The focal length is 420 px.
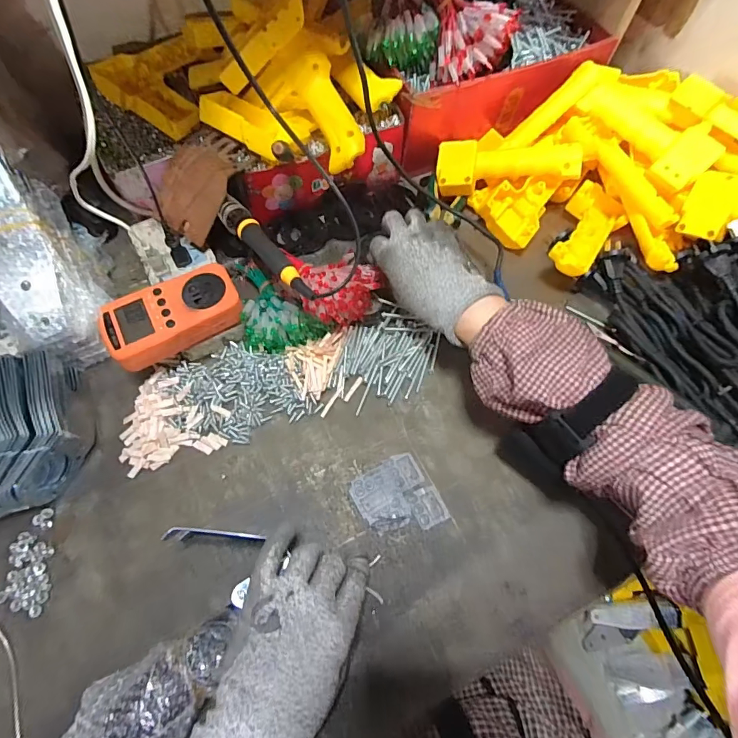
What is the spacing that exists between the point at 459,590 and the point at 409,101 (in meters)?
0.51

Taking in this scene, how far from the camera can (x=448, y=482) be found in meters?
0.40

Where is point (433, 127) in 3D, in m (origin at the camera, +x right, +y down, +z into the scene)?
(0.079, -0.304, 0.528)

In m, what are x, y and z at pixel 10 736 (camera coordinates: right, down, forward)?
(-0.268, 0.274, 0.307)

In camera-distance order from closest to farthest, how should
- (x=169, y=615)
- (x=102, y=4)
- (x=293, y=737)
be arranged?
(x=293, y=737)
(x=169, y=615)
(x=102, y=4)

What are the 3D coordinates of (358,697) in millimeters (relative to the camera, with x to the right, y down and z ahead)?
(-9, 253, 331)

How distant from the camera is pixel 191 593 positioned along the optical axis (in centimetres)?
35.6

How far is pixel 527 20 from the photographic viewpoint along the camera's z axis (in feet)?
1.81

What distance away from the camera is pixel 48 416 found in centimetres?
36.1

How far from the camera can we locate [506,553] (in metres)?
0.38

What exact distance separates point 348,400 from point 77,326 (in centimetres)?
26.9

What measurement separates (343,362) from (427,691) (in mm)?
283

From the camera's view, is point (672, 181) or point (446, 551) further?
point (672, 181)

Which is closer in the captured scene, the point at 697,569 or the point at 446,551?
the point at 697,569

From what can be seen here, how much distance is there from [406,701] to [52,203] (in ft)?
1.80

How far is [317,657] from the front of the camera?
0.27m

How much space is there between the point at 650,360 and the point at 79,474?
0.57 meters

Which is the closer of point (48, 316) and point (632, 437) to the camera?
point (632, 437)

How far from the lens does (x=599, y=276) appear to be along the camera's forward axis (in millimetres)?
476

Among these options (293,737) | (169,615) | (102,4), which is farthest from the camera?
(102,4)

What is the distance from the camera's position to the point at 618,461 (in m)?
0.30

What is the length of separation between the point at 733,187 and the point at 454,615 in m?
0.52

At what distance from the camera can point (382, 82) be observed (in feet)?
1.56
